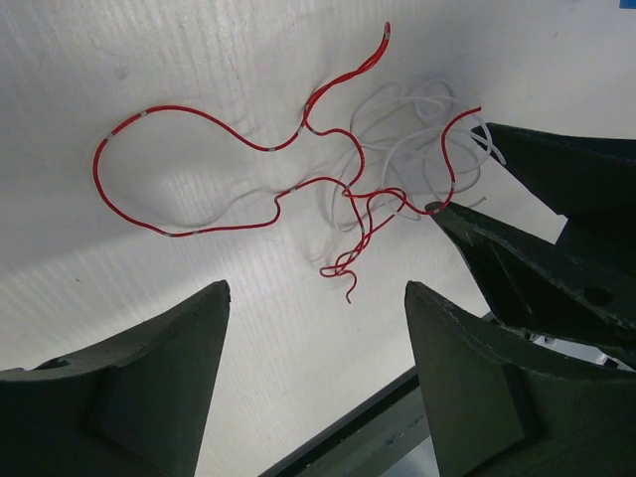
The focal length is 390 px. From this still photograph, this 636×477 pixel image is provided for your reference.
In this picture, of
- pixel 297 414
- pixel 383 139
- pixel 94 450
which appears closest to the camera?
pixel 94 450

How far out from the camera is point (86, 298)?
16.1 cm

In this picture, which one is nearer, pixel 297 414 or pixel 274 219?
pixel 274 219

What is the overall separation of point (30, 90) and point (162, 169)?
47mm

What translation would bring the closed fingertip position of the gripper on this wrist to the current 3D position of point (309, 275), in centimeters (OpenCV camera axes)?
(-0.5, 0.1, 7.8)

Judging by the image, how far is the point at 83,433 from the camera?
6.1 centimetres

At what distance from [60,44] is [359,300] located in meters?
0.21

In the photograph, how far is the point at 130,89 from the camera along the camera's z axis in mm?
133

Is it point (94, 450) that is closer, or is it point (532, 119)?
point (94, 450)

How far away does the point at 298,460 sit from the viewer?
1.096 feet

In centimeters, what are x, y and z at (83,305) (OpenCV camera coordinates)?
(-9.9, 2.5, 16.1)

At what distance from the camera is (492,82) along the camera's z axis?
231 mm

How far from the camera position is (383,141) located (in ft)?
0.68

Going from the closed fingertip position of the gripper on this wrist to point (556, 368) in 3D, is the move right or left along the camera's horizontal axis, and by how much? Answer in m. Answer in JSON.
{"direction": "right", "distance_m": 0.043}

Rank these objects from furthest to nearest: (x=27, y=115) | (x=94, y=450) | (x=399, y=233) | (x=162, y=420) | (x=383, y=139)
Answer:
(x=399, y=233), (x=383, y=139), (x=27, y=115), (x=162, y=420), (x=94, y=450)

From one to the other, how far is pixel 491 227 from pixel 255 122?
0.11m

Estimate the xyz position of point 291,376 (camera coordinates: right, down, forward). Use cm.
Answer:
(-2.0, 9.0, 26.7)

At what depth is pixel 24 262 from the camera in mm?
141

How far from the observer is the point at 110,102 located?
13.1 centimetres

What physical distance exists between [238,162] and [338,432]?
0.927 ft

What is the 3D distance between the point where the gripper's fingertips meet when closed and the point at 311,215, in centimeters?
6.5

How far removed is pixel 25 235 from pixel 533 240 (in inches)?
7.80

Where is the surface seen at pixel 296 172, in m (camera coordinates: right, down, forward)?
(-0.011, -0.035, 0.187)

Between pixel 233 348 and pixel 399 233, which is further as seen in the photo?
pixel 399 233

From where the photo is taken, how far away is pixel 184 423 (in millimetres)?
103

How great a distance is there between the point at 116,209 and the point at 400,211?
0.16 meters

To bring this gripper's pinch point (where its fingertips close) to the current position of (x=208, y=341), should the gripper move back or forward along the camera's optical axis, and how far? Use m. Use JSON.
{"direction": "back", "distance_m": 0.026}
